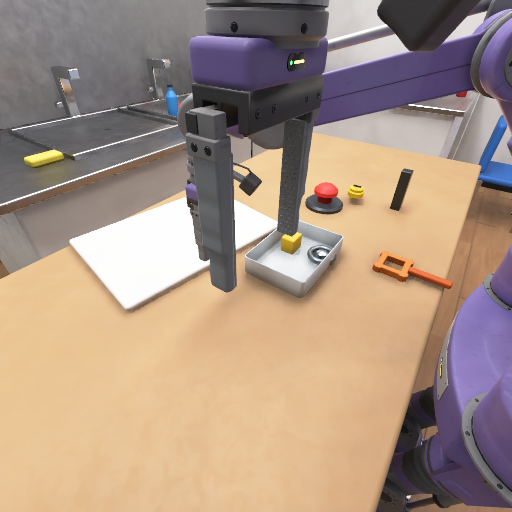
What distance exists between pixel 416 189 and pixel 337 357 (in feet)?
2.74

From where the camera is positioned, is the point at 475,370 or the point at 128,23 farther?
the point at 128,23

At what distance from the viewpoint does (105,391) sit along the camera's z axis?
0.49 m

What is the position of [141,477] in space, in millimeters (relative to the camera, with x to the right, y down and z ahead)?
(-152, 294, 400)

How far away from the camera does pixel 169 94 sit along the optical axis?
176.0 cm

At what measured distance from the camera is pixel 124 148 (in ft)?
4.59

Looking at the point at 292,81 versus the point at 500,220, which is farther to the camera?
the point at 500,220

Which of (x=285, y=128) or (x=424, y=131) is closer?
(x=285, y=128)

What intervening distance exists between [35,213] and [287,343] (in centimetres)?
106.5

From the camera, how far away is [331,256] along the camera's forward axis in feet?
2.41

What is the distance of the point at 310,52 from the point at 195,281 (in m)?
0.59

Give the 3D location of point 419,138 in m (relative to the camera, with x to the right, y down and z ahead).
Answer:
(1.206, -0.867, 2.221)

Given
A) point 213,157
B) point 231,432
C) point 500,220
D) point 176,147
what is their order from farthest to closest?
point 500,220 → point 176,147 → point 231,432 → point 213,157

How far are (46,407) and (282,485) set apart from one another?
0.38 m

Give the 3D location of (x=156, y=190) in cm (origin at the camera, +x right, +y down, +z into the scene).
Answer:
(-50.0, -32.9, 151.4)

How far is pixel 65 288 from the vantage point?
68.0 cm

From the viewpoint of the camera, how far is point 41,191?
1048 mm

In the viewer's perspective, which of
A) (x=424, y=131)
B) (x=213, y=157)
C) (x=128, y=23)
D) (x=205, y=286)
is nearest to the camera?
(x=213, y=157)

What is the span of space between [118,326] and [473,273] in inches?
89.36

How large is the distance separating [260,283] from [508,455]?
480mm

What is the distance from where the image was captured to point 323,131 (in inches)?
102.83

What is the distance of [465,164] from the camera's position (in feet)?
4.31

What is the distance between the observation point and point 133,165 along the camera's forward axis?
1301 millimetres
